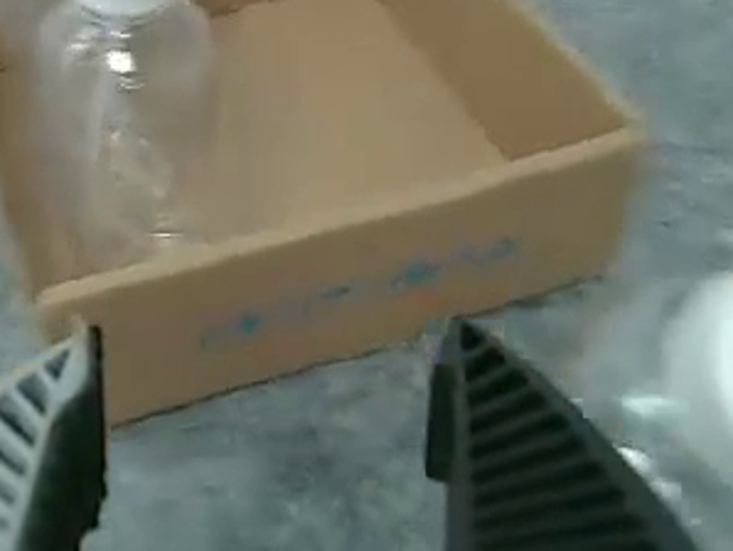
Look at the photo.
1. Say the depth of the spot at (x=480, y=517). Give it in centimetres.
About 9.6 centimetres
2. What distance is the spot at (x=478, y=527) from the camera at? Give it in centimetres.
About 9.5 centimetres
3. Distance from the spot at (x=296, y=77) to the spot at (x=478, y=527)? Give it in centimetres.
About 32.1 centimetres
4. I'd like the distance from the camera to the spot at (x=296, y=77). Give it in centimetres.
About 40.0 centimetres
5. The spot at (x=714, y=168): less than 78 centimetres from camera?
Yes
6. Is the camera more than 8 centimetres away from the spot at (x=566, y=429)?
Yes
